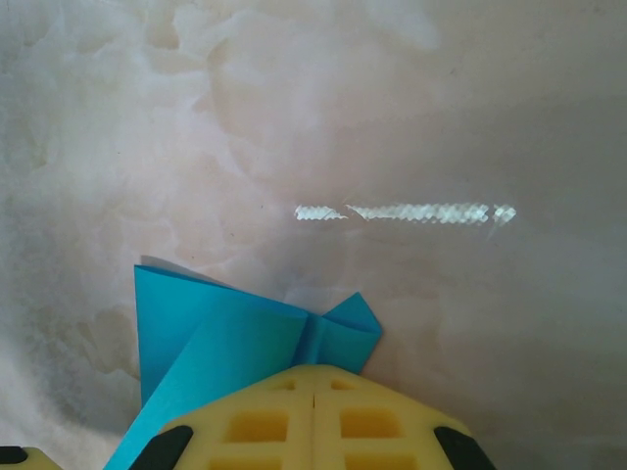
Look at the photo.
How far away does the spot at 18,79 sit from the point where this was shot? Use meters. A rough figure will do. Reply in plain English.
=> The depth at the spot at 18,79 is 0.15 m.
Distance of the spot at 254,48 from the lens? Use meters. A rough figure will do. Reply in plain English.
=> Looking through the camera, the spot at 254,48 is about 0.09 m away.
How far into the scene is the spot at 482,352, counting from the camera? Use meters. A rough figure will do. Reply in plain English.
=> In camera coordinates, the spot at 482,352 has a depth of 0.07 m.
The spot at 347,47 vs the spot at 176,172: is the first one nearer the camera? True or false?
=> true
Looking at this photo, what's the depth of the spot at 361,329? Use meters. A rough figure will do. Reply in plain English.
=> In this image, the depth of the spot at 361,329 is roughly 0.09 m.
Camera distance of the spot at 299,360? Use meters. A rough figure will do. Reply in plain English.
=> Seen from the camera, the spot at 299,360 lies at a depth of 0.09 m.
